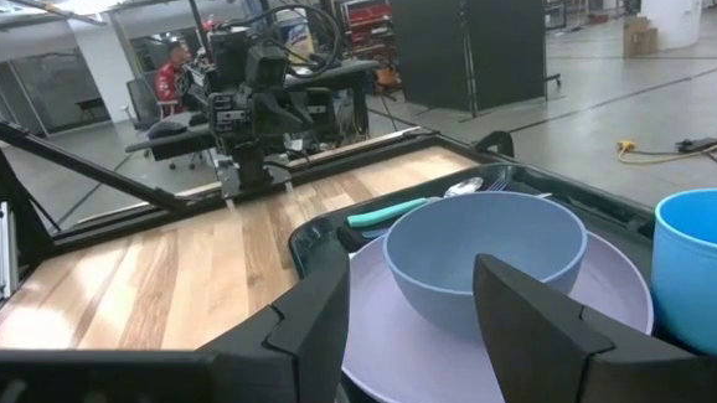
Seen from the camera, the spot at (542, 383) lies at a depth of 0.07 m.
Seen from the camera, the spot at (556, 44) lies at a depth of 5.30 m.
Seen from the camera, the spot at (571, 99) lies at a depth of 3.79 m.
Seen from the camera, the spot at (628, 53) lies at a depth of 4.63 m.
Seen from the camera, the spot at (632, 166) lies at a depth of 2.35 m.
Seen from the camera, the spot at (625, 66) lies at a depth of 4.52 m.
